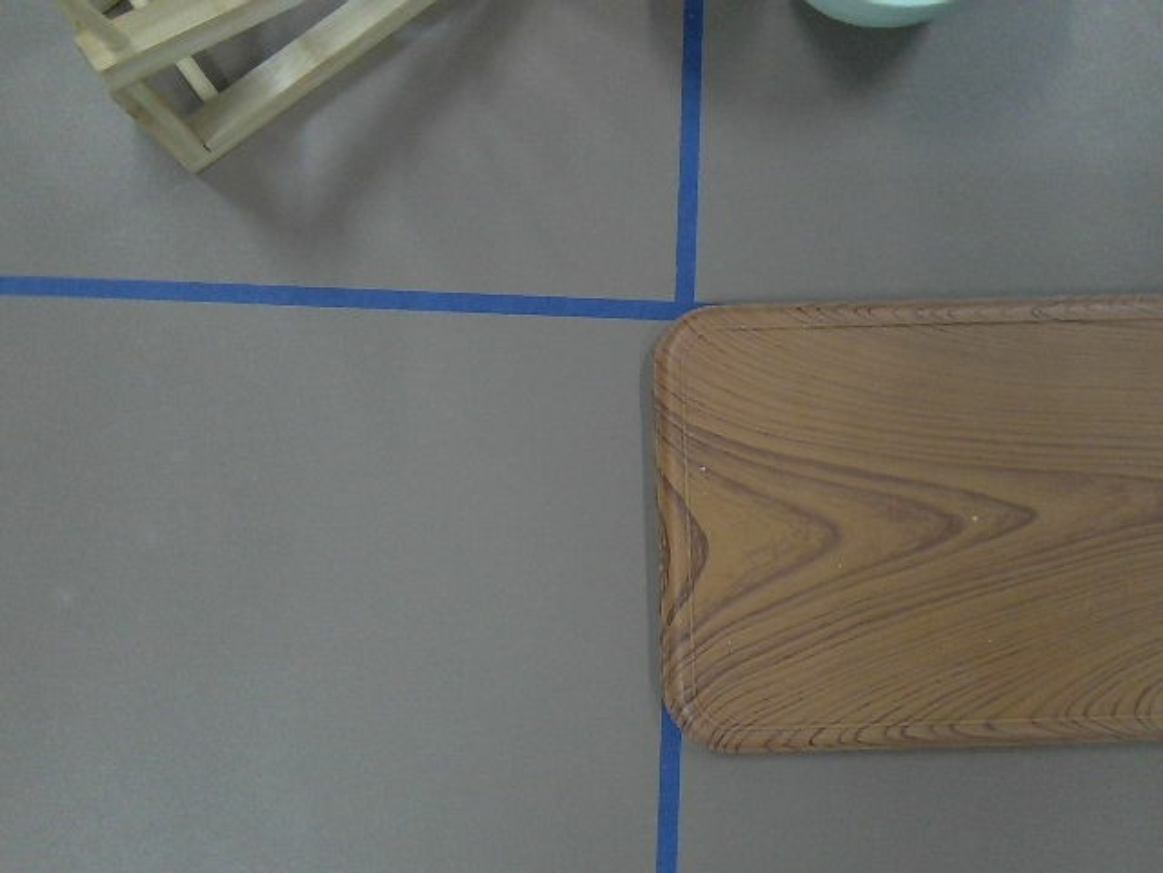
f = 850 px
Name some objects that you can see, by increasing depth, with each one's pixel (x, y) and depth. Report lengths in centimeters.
1. wooden rack: [124, 48], 34.1 cm
2. brown wooden tray: [936, 522], 40.9 cm

